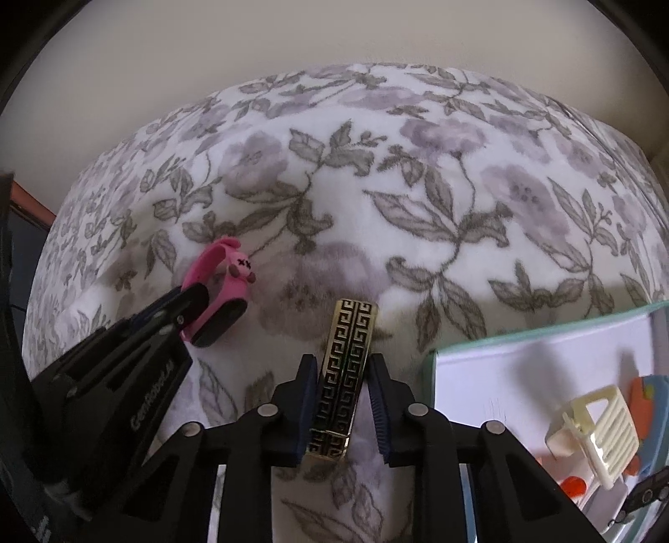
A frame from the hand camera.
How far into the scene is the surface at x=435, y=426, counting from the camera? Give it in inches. 2.6 in.
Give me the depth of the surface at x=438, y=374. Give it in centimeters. 11.5 cm.
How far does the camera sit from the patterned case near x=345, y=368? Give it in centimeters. 11.2 cm.
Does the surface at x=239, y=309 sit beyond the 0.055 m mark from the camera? Yes.
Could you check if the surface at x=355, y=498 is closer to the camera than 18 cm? Yes.
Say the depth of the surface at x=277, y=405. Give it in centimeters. 7.9 cm.
